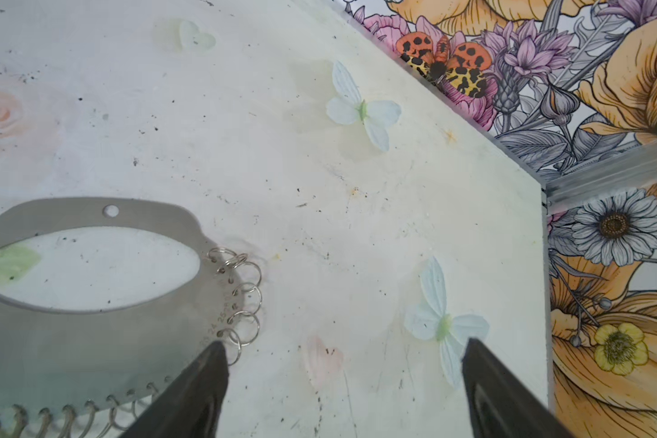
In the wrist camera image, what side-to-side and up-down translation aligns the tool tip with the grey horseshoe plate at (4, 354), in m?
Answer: Jog 0.18 m to the left and 0.06 m down.
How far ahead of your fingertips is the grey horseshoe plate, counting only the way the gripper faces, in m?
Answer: 0.04 m more.
